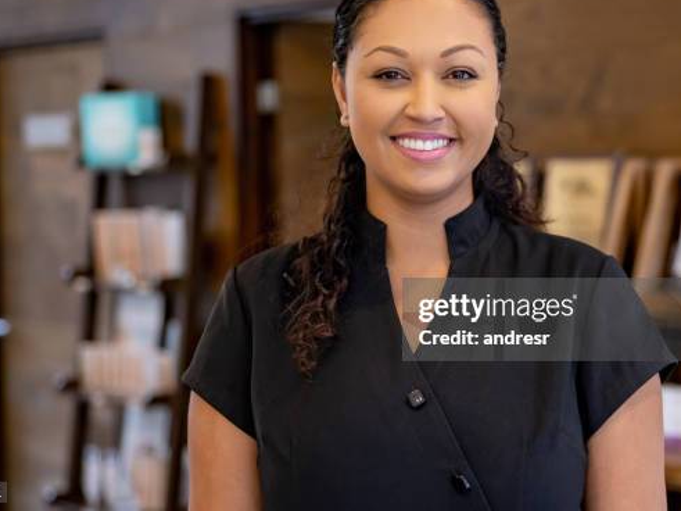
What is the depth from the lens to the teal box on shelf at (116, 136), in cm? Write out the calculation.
Edge pixels: (79, 131), (162, 131)
Physical span across the view ≈ 30.3 cm
Apparent span = 162 − 79 = 83 px
Focal length ≈ 1030 px
Depth = focal length × physical span / apparent span = 1030 × 30.3 / 83 = 376.0 cm
